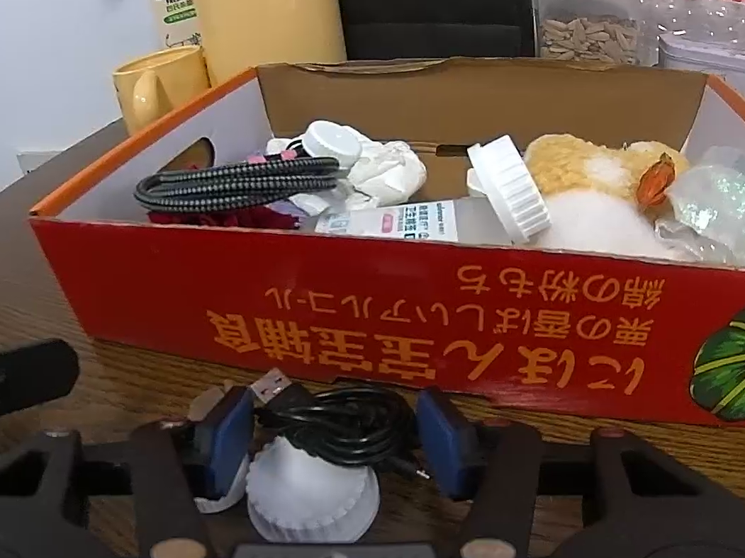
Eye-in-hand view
Q: If I'm looking through this camera, how far away is the red cardboard box?
A: 5.7 inches.
Q: Identify the one closer to the camera: the white ridged cap at pixel (300, 499) or the white bottle cap at pixel (505, 180).
A: The white ridged cap.
Q: What is the longest measurement of the white bottle cap at pixel (505, 180)?
A: 1.4 inches.
